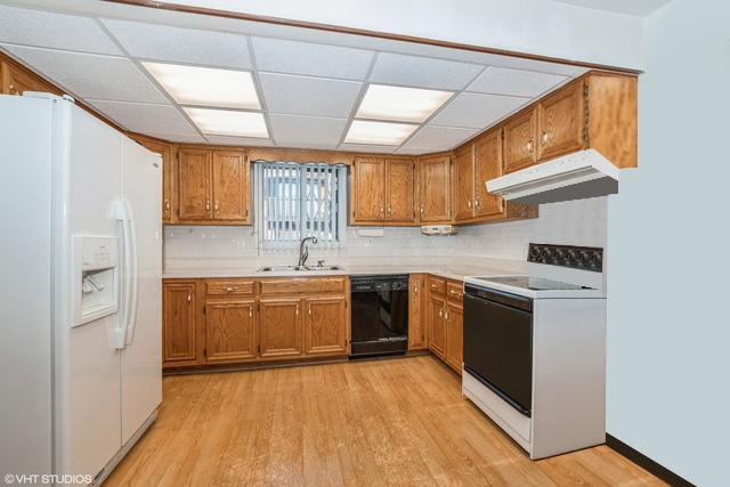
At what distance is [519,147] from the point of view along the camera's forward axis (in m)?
2.55

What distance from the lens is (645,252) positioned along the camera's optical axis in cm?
177

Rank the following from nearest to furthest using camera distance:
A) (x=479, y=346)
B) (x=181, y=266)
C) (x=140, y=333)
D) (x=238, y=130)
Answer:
(x=140, y=333)
(x=479, y=346)
(x=238, y=130)
(x=181, y=266)

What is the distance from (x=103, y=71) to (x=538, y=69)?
258cm

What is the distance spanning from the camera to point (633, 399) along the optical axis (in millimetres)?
1844

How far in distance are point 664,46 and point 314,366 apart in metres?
3.48

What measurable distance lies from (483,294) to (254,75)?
212 centimetres

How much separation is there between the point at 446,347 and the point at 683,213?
201 centimetres

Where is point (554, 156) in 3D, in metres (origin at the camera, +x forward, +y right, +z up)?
(2.19, 1.30, 0.59)

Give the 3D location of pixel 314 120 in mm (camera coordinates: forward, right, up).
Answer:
(2678, -425, 1031)

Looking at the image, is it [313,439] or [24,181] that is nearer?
[24,181]

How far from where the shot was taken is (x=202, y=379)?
2.94 meters

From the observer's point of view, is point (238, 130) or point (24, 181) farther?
point (238, 130)

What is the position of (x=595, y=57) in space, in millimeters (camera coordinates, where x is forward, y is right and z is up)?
(1798, 1297, 1044)

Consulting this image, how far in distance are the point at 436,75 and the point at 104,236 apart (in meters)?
2.02

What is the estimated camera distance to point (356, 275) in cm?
330

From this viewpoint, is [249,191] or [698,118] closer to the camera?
[698,118]

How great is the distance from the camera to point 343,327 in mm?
3285

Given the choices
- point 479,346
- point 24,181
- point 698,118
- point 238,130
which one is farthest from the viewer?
point 238,130

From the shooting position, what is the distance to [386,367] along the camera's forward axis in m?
3.18

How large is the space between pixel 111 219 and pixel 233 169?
6.10ft

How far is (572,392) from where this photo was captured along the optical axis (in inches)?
75.1

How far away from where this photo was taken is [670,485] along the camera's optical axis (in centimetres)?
165
